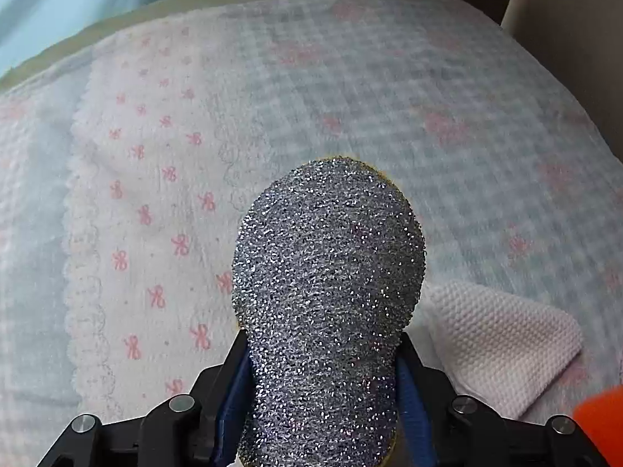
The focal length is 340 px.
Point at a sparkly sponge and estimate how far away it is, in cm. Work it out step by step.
Location: (329, 250)
Opposite edges: (236, 314), (398, 343)
Size in the image = √((398 - 236)² + (343 - 314)²) = 165 px
Real size ≈ 5.0 cm
Distance from the camera = focal length × real size / size in the image = 340 × 5.0 / 165 = 10.3 cm
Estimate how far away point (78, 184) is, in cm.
22.3
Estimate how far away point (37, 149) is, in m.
0.240
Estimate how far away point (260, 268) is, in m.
0.102
